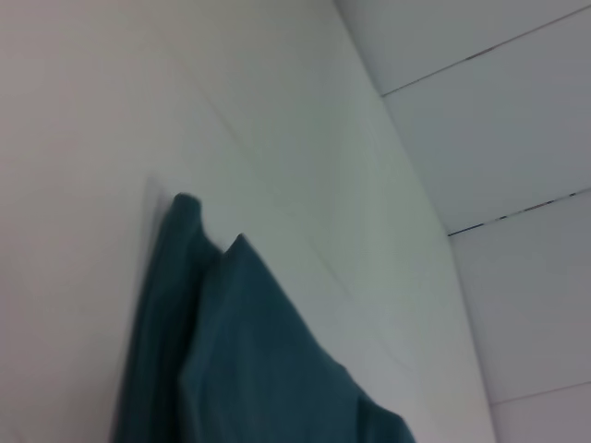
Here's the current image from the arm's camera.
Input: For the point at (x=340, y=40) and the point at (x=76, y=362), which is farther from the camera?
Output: The point at (x=340, y=40).
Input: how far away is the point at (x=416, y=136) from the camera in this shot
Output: 102.1 centimetres.
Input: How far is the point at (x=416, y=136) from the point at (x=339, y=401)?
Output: 74.1 centimetres.
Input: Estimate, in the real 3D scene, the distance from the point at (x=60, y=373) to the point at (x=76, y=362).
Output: 0.7 centimetres.
